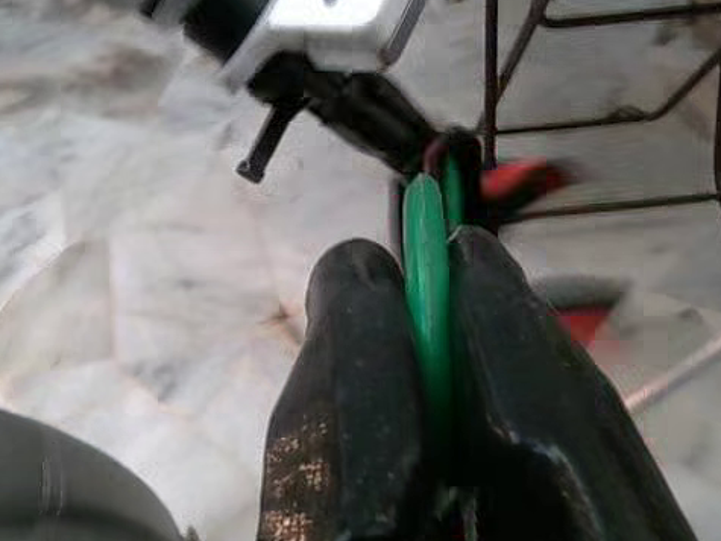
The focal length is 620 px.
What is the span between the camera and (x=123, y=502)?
35.7cm

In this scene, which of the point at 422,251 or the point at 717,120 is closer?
the point at 422,251

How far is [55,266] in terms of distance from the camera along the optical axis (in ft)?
3.869

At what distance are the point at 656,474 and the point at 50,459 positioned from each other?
0.323 meters

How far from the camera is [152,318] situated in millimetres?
1066

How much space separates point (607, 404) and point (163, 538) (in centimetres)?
39.0

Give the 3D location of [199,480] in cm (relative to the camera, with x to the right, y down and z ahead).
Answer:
(-23.1, 30.1, 85.8)

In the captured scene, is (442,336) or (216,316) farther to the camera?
(216,316)

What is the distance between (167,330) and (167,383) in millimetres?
109

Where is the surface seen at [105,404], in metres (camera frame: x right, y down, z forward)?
(-0.405, 0.214, 0.953)

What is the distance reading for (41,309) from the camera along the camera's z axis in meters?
1.098

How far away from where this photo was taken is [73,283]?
1.141 metres

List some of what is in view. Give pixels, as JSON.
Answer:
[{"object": "green hanger", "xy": [430, 271]}]

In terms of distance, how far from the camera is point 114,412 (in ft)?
3.087

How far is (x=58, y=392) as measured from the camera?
0.970m

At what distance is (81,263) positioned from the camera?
3.878ft

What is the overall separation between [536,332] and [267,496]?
0.115 feet
